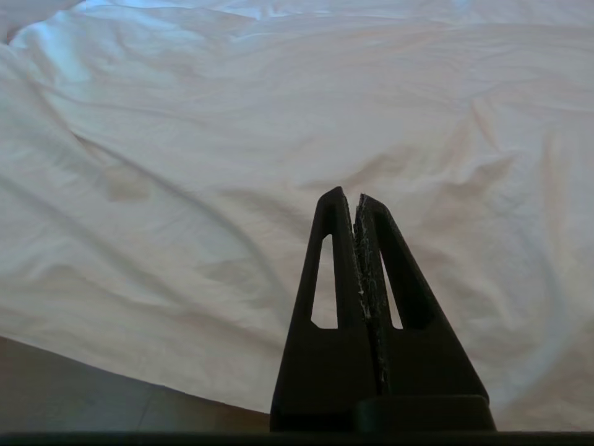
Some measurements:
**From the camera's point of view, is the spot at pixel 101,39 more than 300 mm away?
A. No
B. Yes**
B.

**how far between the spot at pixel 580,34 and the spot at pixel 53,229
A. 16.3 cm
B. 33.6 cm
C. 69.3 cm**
C.

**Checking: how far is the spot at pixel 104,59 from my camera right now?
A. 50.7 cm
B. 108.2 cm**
A.

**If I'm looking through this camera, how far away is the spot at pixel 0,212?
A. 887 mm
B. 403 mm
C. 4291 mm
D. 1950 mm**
B.

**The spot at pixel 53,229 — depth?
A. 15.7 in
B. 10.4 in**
A.

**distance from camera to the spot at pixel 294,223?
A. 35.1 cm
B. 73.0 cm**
A.

